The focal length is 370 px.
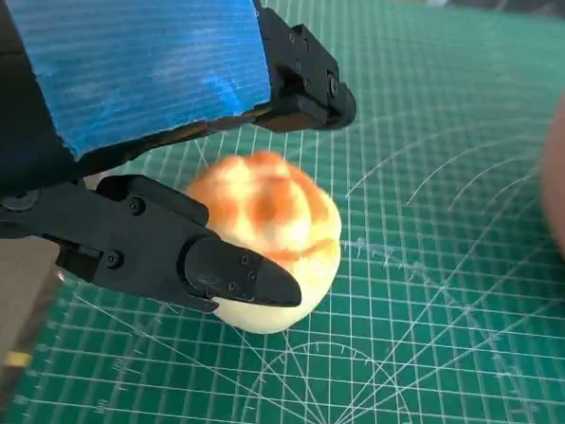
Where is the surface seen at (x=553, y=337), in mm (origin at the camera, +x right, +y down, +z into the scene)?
(131, 61, 180)

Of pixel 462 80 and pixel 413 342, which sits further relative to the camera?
pixel 462 80

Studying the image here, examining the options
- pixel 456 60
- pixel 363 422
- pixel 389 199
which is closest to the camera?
pixel 363 422

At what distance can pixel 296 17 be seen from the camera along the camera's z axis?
31.1cm

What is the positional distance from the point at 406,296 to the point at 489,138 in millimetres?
140

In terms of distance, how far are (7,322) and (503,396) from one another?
0.22 meters

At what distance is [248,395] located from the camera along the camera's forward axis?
0.15 meters

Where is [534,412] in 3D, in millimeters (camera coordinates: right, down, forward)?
(109, 87, 160)

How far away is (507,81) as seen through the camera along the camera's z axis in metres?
0.29

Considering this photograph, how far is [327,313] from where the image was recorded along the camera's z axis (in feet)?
0.57

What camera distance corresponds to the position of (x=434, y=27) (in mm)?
324

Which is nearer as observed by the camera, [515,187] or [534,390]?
[534,390]

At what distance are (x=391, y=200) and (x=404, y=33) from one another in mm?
179

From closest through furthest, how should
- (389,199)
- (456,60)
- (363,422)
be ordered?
1. (363,422)
2. (389,199)
3. (456,60)

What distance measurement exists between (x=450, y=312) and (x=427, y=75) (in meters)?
0.19

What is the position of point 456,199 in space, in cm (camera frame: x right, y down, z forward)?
(10.3, -0.7, 22.0)

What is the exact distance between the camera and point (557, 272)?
200mm

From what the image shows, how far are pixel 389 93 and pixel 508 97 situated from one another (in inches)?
3.68

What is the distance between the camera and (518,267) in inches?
7.84

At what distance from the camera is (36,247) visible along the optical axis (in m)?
0.18

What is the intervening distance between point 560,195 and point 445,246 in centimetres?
5.7

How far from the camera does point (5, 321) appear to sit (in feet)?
0.52
